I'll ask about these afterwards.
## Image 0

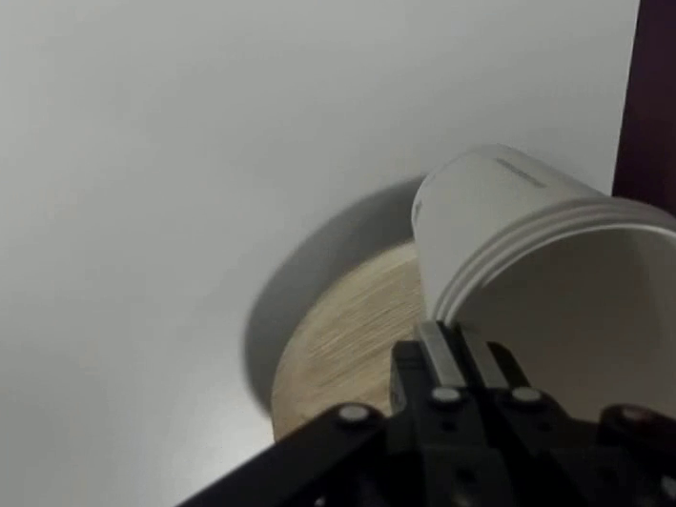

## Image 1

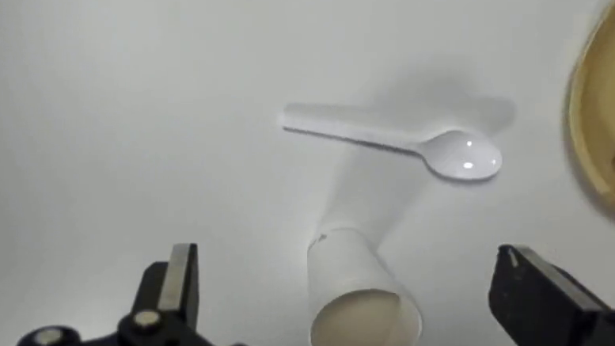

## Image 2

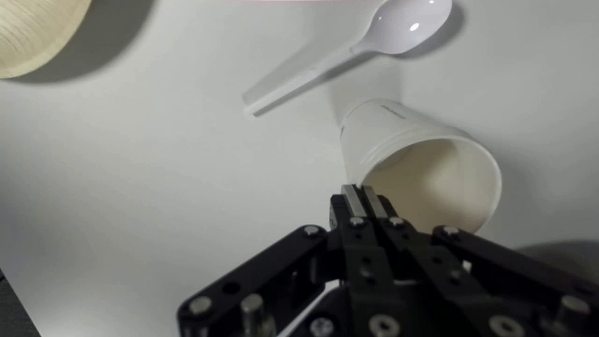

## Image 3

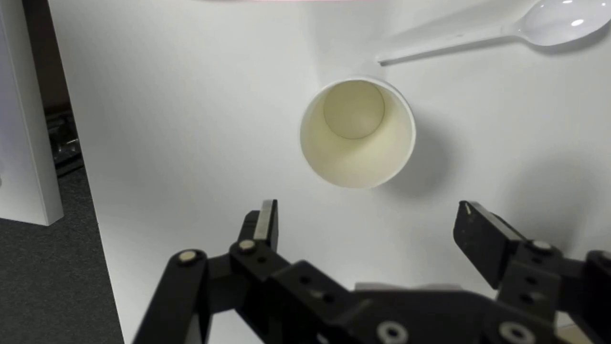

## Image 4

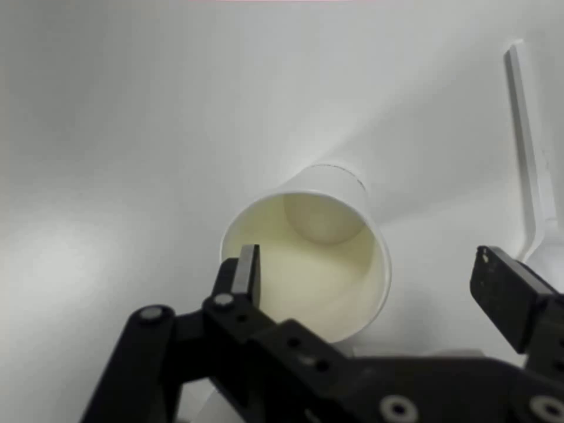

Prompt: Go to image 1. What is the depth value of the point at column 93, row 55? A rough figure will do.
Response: It's about 369 millimetres away.

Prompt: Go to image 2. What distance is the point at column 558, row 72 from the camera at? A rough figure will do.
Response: Approximately 240 millimetres.

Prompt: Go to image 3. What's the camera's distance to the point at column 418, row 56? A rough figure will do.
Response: Depth: 279 millimetres.

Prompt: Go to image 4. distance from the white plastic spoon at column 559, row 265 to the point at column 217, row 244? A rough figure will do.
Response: Best guess: 212 millimetres.

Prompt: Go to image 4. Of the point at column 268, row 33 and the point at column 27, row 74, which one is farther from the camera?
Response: The point at column 27, row 74.

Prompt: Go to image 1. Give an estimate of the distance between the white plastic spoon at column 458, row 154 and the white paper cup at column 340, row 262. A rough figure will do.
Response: My estimate is 119 millimetres.

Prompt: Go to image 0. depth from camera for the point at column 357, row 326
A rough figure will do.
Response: 471 millimetres, roughly.

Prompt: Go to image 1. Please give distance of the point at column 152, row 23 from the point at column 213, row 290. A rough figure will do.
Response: I'd say 230 millimetres.

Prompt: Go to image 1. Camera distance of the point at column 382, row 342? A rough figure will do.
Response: Approximately 398 millimetres.

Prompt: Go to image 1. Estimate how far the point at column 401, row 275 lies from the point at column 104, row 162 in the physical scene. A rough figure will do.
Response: roughly 268 millimetres

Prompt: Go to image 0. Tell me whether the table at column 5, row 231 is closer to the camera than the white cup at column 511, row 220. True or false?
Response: False

